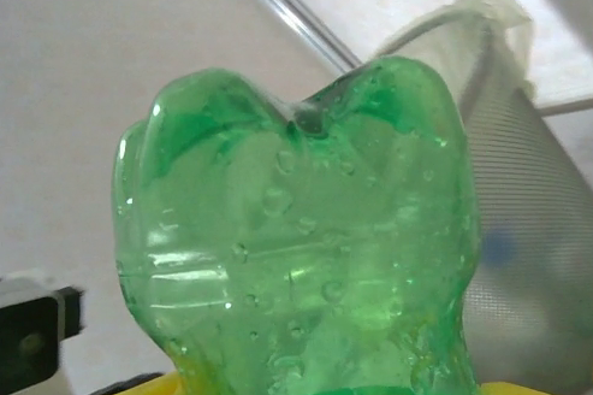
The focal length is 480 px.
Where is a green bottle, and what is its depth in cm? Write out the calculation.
Position in the image: (298, 242)
Opposite edges: (129, 306), (471, 274)
Size in pixels = √((471 - 129)² + (306 - 274)²) = 343 px
Real size ≈ 5.7 cm
Depth = focal length × real size / size in pixels = 480 × 5.7 / 343 = 8.0 cm
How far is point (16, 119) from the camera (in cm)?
63.7
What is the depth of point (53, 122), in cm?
66.0
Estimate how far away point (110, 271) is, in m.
0.705
